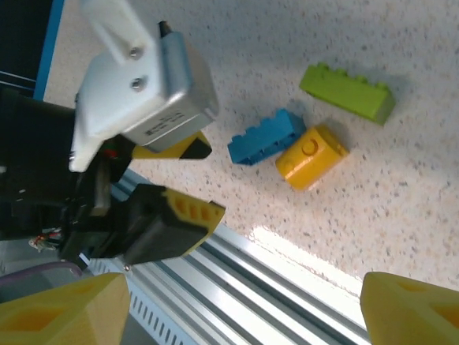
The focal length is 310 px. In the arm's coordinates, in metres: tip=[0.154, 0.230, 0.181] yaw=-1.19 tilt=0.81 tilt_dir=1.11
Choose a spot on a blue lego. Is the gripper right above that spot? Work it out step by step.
Blue lego: pixel (265, 140)
Where the gripper would land: (373, 239)
Error right in the image ≈ -0.072 m
Error up in the image ≈ 0.079 m
Image right, in the arm's axes = (cos(yaw), sin(yaw)) = (cos(-1.19), sin(-1.19)) = (0.372, -0.928)
Image up, in the arm's axes = (-sin(yaw), cos(yaw)) = (0.928, 0.372)
Move = error right × image right + error up × image up = -0.072 × (0.372, -0.928) + 0.079 × (0.928, 0.372) = (0.047, 0.096) m
Goal = tip + move = (0.154, 0.230) + (0.047, 0.096) = (0.201, 0.326) m
Distance to move = √(0.047² + 0.096²) = 0.107 m
Lined up (within 0.02 m)? 0.107 ≥ 0.02, so no
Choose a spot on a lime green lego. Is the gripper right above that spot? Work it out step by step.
Lime green lego: pixel (372, 102)
Where the gripper would land: (373, 239)
Error right in the image ≈ 0.013 m
Error up in the image ≈ 0.094 m
Image right, in the arm's axes = (cos(yaw), sin(yaw)) = (cos(-1.19), sin(-1.19)) = (0.372, -0.928)
Image up, in the arm's axes = (-sin(yaw), cos(yaw)) = (0.928, 0.372)
Move = error right × image right + error up × image up = 0.013 × (0.372, -0.928) + 0.094 × (0.928, 0.372) = (0.092, 0.023) m
Goal = tip + move = (0.154, 0.230) + (0.092, 0.023) = (0.246, 0.253) m
Distance to move = √(0.092² + 0.023²) = 0.095 m
Lined up (within 0.02 m)? 0.095 ≥ 0.02, so no
